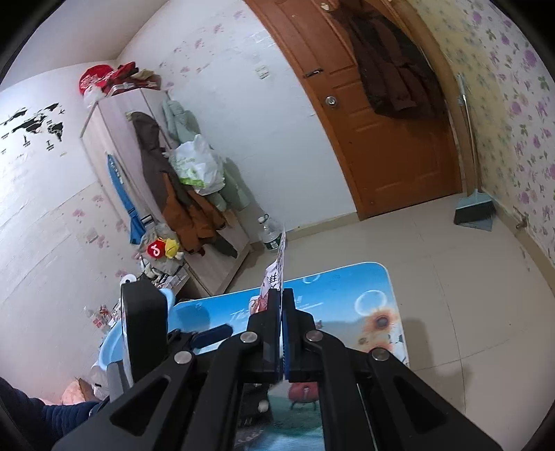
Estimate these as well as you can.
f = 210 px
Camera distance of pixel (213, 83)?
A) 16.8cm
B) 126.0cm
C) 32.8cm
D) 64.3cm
B)
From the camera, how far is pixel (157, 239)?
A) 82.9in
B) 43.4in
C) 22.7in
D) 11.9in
B)
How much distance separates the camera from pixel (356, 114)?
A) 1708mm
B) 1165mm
B)
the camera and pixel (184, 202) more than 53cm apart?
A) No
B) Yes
B)
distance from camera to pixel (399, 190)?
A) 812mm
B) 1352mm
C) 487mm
B)
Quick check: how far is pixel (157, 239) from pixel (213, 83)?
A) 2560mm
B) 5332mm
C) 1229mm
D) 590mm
C)
